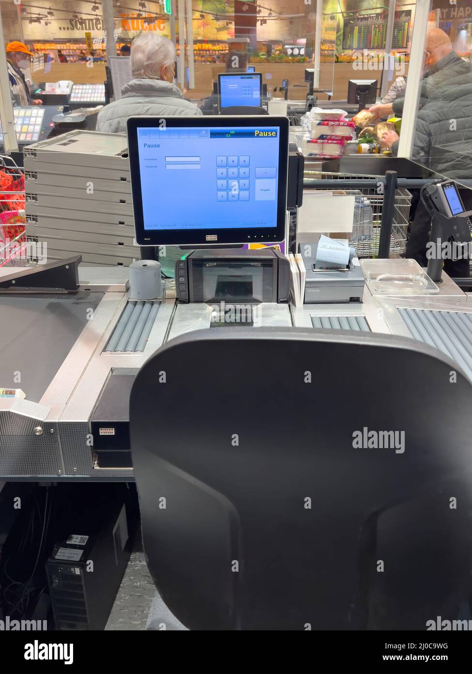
What's the distance to the pos monitor at (208,179) from the camera position?
(A) 4.1 feet
(B) 6.0 feet
B
Width of the roll of receipt paper at (332,253) please.
(A) 0.3 feet
(B) 1.2 feet
(C) 0.6 feet
(D) 2.5 feet
A
the pos monitor at (208,179) how wide
(A) 0.6 feet
(B) 0.4 feet
(C) 1.1 feet
C
how far apart the pos monitor at (208,179) and the roll of receipt paper at (332,253)
(A) 1.1 feet
(B) 1.7 feet
A
